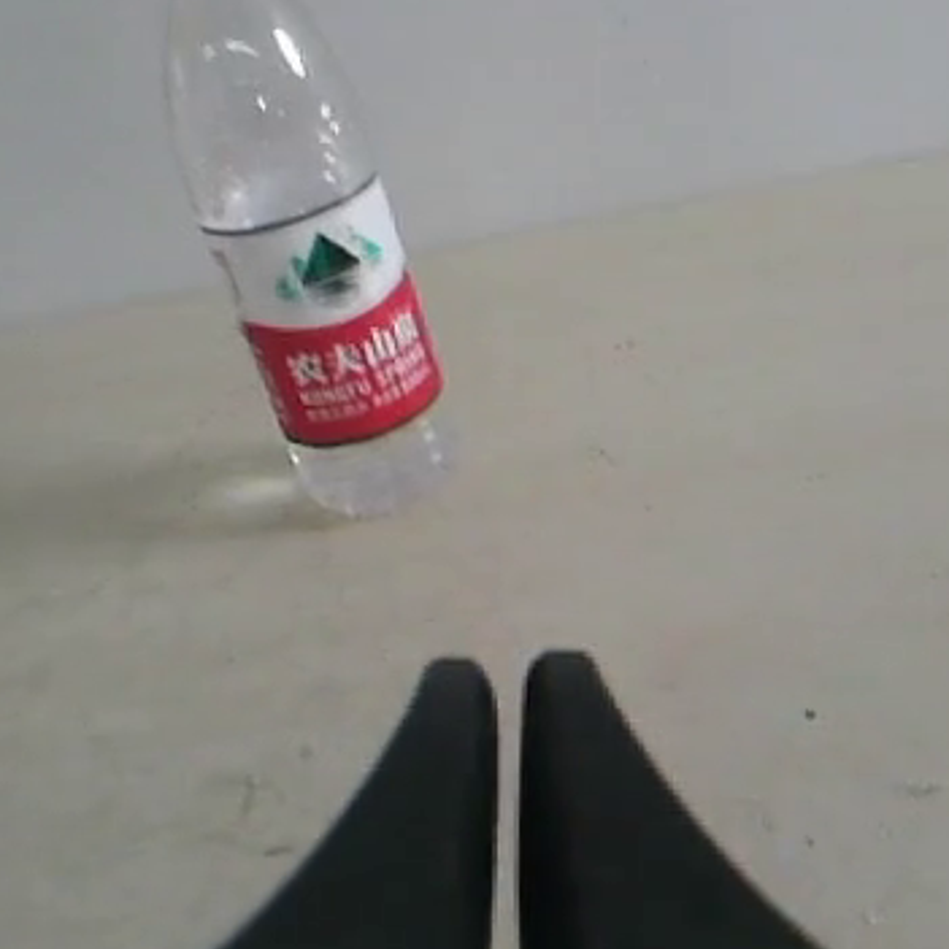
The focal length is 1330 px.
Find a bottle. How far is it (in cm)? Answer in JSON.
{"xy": [277, 163], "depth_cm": 43.2}
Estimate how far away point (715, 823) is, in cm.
34.1
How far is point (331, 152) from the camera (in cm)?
43.8
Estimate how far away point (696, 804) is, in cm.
34.8
